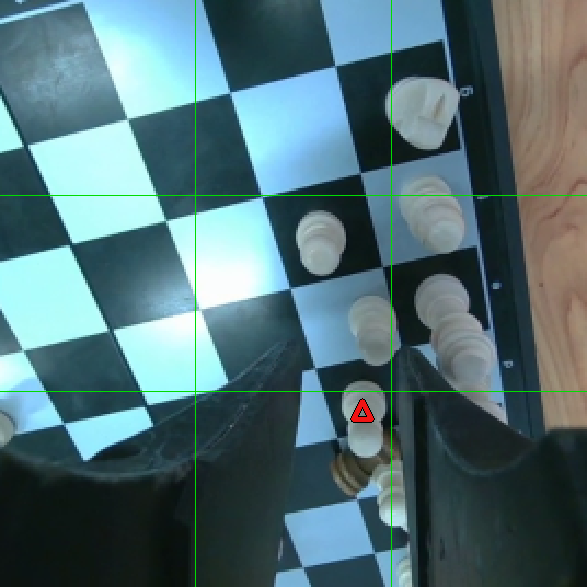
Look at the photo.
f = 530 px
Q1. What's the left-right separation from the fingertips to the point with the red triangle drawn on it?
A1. 0.4cm to the right.

